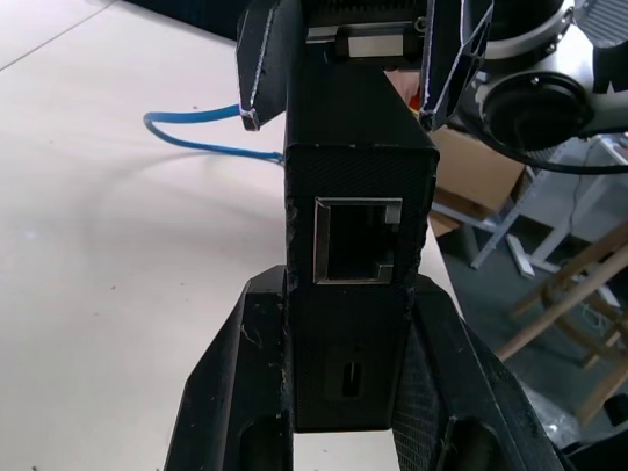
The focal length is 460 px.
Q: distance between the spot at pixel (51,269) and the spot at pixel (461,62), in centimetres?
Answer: roughly 21.8 centimetres
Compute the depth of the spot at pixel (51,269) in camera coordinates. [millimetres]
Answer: roughly 226 millimetres
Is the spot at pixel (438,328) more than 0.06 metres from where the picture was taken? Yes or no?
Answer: yes
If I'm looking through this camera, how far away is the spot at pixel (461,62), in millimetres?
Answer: roughly 93 millimetres
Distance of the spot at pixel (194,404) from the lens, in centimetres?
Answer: roughly 6.2 centimetres
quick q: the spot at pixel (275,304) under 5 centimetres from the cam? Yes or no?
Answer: no
